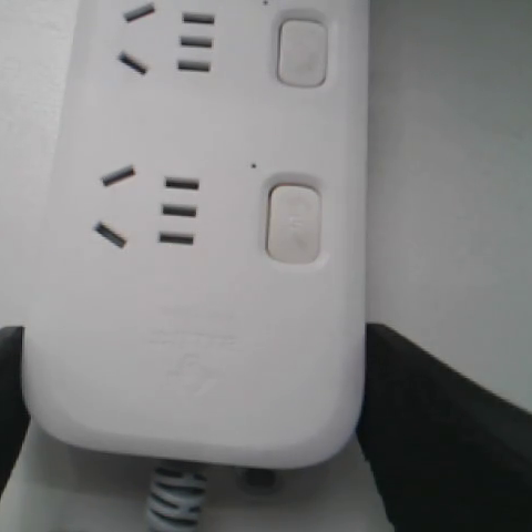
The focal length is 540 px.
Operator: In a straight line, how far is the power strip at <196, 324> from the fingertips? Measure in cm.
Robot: ~1.9 cm
